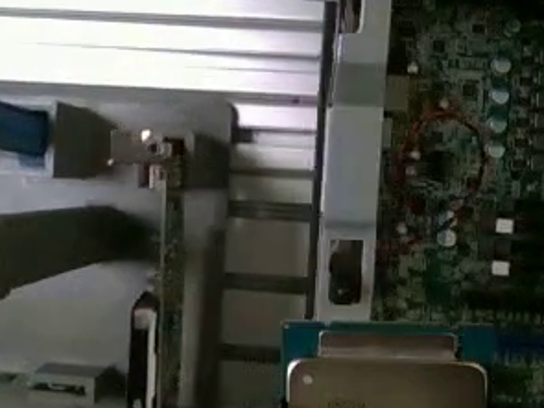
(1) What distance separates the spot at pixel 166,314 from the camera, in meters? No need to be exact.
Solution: Maybe 0.34 m.
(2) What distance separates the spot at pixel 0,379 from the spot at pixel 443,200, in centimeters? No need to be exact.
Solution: 25 cm or so.
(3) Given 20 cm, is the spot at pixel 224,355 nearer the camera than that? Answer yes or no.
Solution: no
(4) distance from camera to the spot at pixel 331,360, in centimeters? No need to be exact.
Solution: About 14 cm from the camera.
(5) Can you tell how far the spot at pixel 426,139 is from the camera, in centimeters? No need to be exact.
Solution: It's roughly 36 cm from the lens.
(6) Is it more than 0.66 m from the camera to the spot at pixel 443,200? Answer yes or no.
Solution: no
